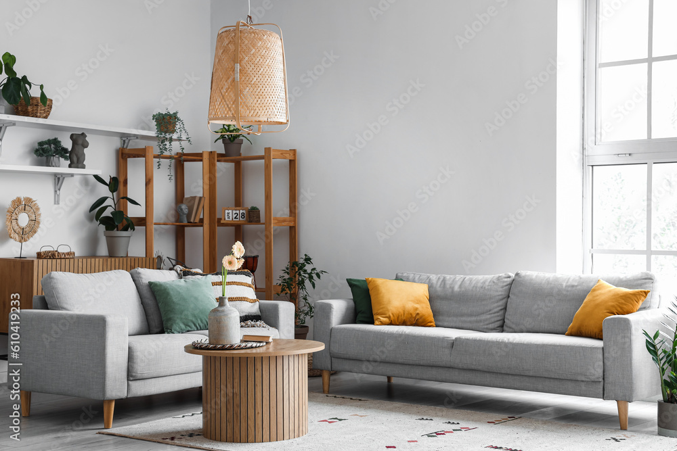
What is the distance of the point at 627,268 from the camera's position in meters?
5.10

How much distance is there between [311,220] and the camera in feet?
20.7

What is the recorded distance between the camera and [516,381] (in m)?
4.14

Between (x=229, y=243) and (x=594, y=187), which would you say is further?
(x=229, y=243)

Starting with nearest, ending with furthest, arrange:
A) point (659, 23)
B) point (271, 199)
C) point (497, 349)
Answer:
1. point (497, 349)
2. point (659, 23)
3. point (271, 199)

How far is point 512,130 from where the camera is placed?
5301 mm

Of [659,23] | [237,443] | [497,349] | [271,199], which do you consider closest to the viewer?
[237,443]

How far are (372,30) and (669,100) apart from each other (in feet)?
7.48

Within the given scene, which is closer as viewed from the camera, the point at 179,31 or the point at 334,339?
the point at 334,339

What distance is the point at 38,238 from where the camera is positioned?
5.55 m

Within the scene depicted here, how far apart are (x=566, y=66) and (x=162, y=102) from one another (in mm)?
3342

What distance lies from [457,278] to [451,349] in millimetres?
844

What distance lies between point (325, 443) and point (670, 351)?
1.92m

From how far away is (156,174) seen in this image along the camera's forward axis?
21.3 ft

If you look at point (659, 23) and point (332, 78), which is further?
point (332, 78)

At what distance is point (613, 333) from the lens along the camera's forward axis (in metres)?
3.82

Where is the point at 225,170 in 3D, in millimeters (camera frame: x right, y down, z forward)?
(-1016, -501, 6852)

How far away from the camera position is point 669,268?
4.92 m

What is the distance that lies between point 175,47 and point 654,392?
4.72 meters

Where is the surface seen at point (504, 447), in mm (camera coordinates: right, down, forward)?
(760, 1020, 3490)

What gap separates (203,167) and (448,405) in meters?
2.92

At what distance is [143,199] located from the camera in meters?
6.34

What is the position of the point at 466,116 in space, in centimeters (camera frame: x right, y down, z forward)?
(93, -79, 550)
